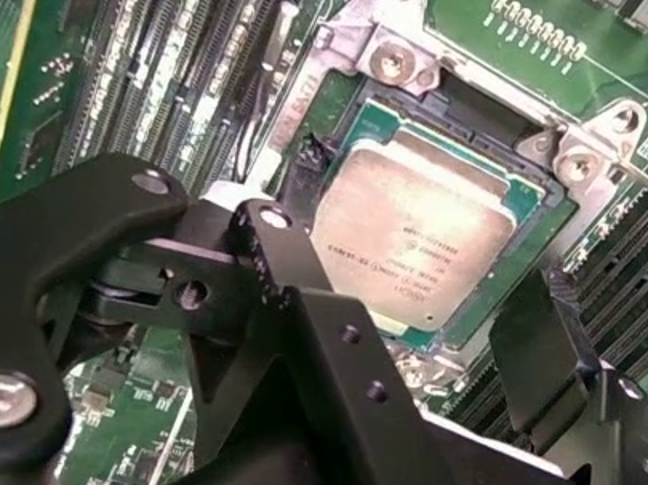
nearer item, pixel (456,404) vs the cpu at (416,255)	the cpu at (416,255)
measured depth of pixel (364,24)	13 centimeters
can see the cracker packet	no
